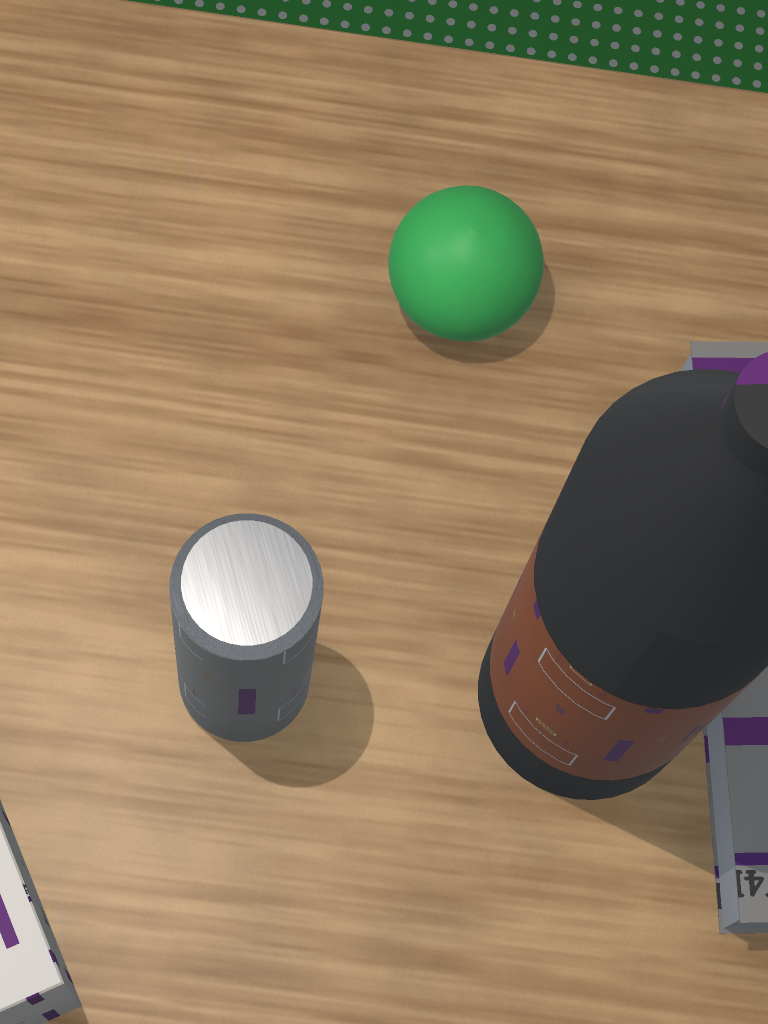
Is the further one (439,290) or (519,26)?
(519,26)

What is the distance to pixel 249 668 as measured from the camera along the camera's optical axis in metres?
0.660

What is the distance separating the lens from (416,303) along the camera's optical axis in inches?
31.42

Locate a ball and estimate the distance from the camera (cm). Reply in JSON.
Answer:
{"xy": [466, 263], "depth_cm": 78.2}

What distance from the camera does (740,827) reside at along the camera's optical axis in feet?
2.434

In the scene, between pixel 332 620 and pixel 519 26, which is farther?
pixel 519 26

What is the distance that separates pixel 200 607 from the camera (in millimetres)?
650

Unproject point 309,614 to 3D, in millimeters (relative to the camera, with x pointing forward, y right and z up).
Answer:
(654, -25, -35)

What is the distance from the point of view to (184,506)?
0.804 meters

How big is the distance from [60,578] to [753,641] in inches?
13.20

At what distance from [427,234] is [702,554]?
292mm

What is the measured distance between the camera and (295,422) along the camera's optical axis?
2.691ft

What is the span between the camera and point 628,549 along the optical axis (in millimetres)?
549

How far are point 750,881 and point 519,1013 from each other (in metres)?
0.103

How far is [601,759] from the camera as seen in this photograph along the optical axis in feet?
2.314

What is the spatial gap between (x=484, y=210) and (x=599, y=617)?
26.1 centimetres

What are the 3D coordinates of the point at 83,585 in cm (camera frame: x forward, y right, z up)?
(78.9, -12.4, -3.0)

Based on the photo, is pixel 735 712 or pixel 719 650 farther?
pixel 735 712
